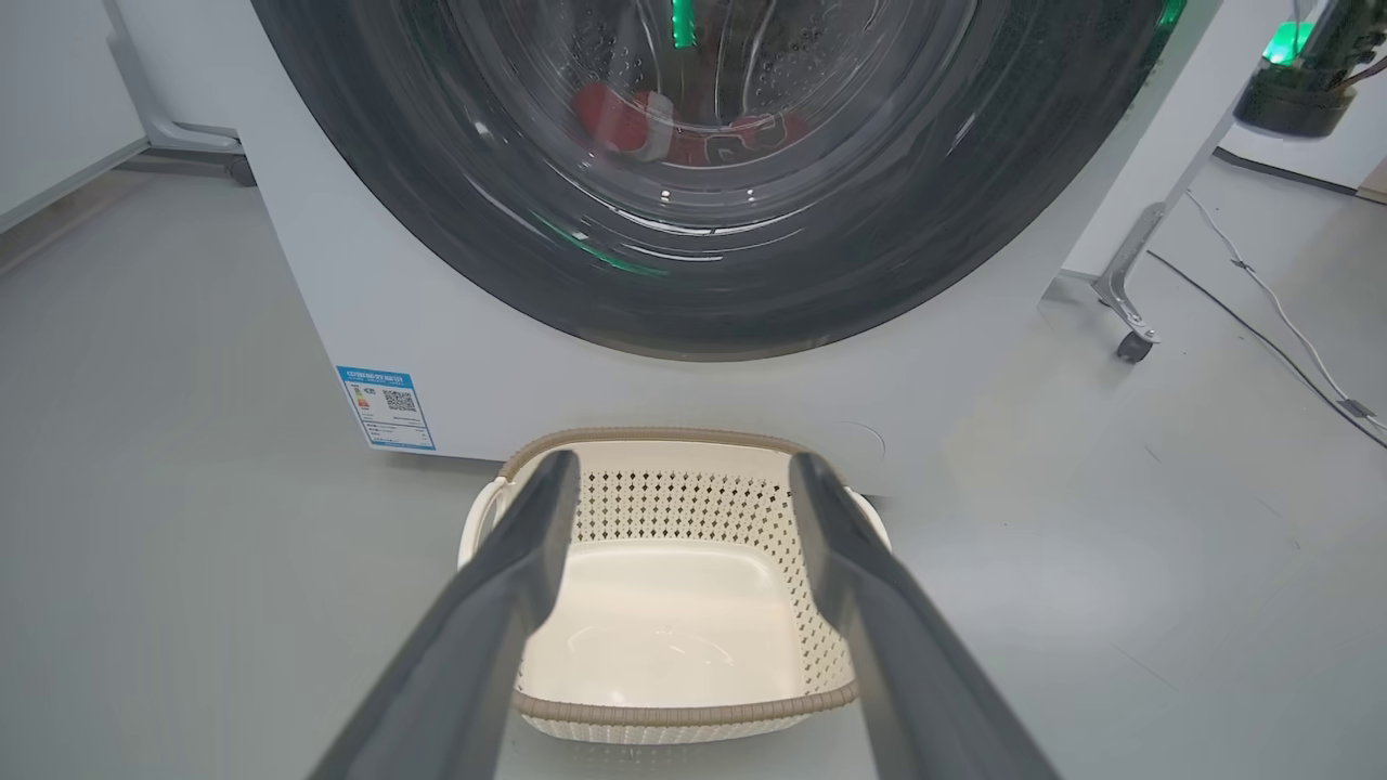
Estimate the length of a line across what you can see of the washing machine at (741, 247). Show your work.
Real size ≈ 56.1 cm
Endpoints: (283, 247), (1073, 247)
Apparent size = 1073 − 283 = 790 px
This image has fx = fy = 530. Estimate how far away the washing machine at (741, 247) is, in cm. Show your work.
Depth = focal length × real size ÷ apparent size = 530 × 56.1 ÷ 790 = 37.6 cm
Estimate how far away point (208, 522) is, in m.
0.460
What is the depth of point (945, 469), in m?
0.660
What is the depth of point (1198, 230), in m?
1.549
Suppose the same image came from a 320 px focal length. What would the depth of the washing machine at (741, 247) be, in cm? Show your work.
Depth = focal length × real size ÷ apparent size = 320 × 56.1 ÷ 790 = 22.7 cm
